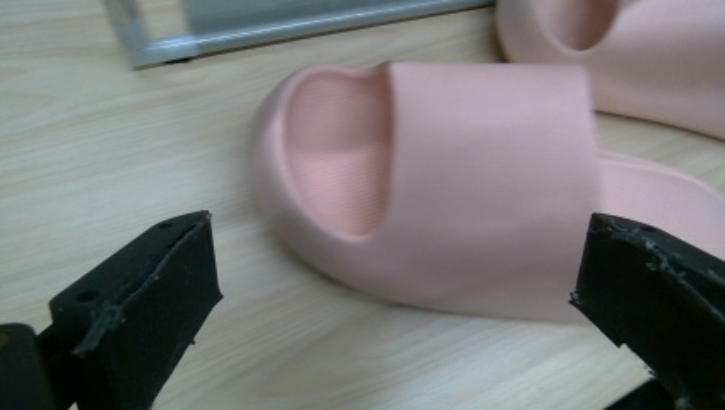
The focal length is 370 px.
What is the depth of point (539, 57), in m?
0.223
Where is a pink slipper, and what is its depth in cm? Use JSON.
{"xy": [436, 176], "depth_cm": 14.3}
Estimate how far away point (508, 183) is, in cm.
14.3
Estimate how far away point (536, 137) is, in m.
0.143
